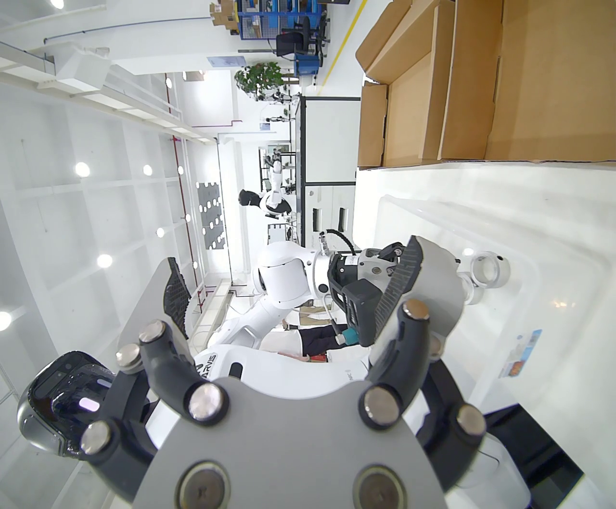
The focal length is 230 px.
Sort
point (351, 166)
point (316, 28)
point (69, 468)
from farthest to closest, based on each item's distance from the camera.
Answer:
1. point (316, 28)
2. point (69, 468)
3. point (351, 166)

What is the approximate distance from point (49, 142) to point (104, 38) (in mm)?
1743

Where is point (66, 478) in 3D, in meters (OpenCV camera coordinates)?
(-2.958, 3.002, 2.648)

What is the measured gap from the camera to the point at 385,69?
0.506 meters

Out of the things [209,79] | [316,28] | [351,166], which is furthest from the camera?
[209,79]

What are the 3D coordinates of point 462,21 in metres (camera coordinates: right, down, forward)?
(0.204, -0.274, 0.246)

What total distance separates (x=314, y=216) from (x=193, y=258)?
671.3 cm

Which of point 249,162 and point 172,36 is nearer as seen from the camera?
point 172,36

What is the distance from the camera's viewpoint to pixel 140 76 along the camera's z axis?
171.54 inches

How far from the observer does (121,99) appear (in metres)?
3.586

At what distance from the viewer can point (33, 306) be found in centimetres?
292.2

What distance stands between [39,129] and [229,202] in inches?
156.48

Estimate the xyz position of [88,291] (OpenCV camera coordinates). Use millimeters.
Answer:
(-3405, 705, 3766)

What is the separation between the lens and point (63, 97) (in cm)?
315.6

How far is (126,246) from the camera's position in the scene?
4566mm

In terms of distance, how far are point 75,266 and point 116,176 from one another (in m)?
1.805

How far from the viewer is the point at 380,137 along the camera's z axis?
1.963ft

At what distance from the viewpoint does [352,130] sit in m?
0.993

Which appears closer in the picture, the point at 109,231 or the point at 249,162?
the point at 109,231

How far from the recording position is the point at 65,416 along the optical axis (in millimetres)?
386

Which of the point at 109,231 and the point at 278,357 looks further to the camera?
the point at 109,231

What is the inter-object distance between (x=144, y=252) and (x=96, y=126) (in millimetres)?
2525

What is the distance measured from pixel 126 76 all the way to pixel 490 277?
230.63 inches
